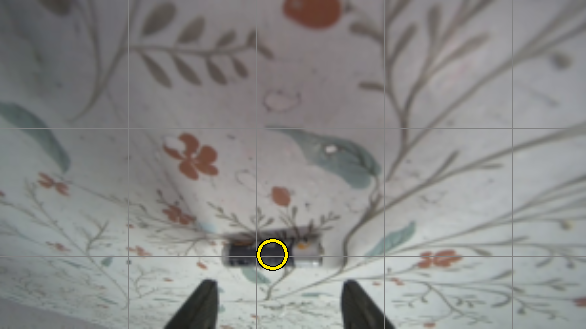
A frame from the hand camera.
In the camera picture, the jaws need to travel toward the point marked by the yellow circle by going up.
